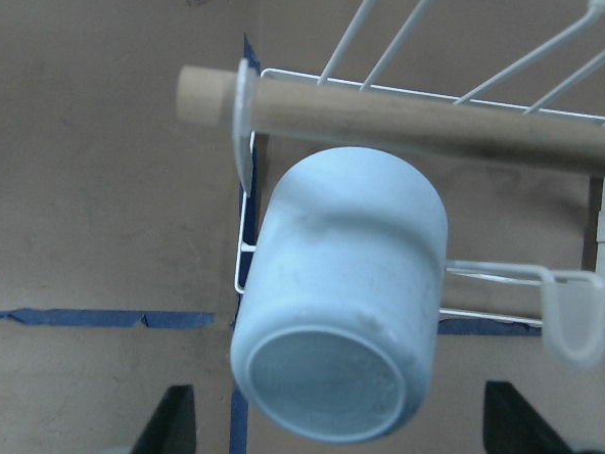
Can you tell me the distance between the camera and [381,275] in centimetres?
13.6

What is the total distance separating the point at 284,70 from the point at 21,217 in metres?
0.178

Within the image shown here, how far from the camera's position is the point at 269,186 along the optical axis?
0.286 meters

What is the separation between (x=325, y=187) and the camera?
0.161 m

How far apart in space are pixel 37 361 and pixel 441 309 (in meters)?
0.243

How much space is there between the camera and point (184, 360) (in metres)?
0.282

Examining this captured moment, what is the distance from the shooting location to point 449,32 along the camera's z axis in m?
0.295

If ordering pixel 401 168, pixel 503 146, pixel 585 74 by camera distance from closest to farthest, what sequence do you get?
pixel 503 146
pixel 401 168
pixel 585 74

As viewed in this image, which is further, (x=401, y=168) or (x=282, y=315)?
(x=401, y=168)

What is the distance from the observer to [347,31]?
0.695ft

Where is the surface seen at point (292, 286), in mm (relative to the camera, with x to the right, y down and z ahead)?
(-3, 17, 134)

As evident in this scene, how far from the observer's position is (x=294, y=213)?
16.0 centimetres

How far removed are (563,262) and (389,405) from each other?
8.66 inches

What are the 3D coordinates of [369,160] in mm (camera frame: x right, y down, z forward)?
(24, -24, 167)

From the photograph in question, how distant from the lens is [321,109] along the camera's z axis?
0.114 m

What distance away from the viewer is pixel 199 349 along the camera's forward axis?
283 millimetres

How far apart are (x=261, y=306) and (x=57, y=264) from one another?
194 millimetres

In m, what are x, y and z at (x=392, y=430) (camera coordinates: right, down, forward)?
(0.026, 0.058, 0.135)

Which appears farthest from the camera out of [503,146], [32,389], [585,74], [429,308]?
[32,389]

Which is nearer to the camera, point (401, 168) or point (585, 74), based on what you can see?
point (401, 168)

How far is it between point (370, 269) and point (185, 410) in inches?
2.61

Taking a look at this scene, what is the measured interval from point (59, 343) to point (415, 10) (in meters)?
0.293

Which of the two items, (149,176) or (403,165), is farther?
(149,176)
